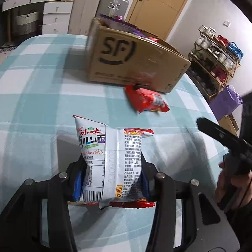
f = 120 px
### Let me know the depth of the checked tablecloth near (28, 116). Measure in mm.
Approximately 120 mm.

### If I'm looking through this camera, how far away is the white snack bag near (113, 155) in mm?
Approximately 88 mm.

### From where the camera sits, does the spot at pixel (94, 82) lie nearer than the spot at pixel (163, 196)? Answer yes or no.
No.

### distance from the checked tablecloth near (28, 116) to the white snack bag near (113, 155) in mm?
Approximately 130 mm.

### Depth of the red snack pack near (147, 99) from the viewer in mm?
Approximately 187 mm.

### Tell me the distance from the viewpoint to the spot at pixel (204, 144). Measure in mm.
Approximately 242 mm.

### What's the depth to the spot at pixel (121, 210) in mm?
Approximately 111 mm.

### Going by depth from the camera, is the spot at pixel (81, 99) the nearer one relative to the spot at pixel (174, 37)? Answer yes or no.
Yes.

